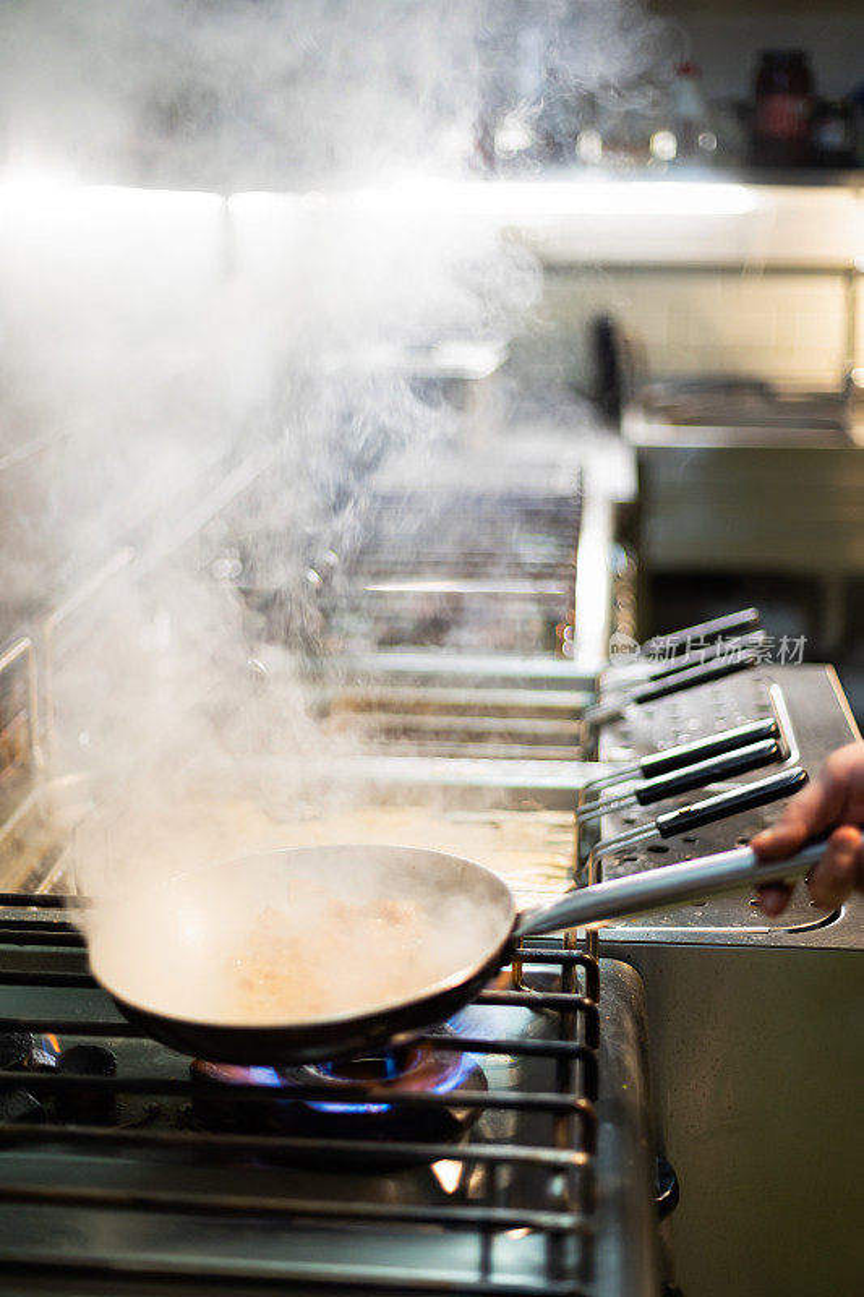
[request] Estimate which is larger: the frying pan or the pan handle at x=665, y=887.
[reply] the frying pan
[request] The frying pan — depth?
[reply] 49.3 in
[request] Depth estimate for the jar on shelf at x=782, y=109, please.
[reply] 137.8 in
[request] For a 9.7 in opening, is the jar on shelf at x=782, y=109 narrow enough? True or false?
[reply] true
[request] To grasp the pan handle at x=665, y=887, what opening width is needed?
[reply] 0.9 in
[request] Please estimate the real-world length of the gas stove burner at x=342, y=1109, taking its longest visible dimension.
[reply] 7.0 in
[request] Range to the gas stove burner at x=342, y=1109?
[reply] 44.4 in
